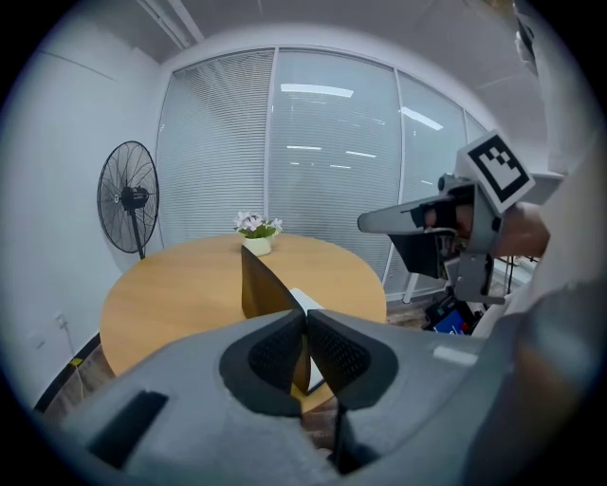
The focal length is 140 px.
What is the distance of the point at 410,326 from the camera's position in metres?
0.989

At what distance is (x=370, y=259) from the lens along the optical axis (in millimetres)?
1220

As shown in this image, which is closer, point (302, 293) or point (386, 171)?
point (302, 293)

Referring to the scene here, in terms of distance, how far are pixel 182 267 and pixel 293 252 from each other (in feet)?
1.504

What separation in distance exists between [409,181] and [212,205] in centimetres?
166.3

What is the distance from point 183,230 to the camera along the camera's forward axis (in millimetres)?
1043

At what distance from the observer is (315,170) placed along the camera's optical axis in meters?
0.996

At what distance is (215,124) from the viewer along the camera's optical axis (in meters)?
0.836

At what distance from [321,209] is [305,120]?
2.281 feet

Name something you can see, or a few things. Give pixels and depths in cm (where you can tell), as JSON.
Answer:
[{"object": "page", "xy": [307, 301], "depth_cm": 32.7}, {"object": "standing fan", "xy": [128, 199]}]

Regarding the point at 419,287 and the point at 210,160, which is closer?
the point at 210,160

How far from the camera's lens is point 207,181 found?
3.138ft

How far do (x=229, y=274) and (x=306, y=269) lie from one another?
10.45 inches

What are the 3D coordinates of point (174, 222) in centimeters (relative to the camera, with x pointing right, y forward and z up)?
(-115.7, 101.7, 15.0)

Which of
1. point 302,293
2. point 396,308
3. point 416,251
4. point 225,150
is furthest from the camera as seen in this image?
point 396,308

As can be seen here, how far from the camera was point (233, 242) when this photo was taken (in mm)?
744

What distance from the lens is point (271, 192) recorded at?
1.022m

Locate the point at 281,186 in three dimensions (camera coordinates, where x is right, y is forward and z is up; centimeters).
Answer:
(-16.6, 101.5, 39.1)
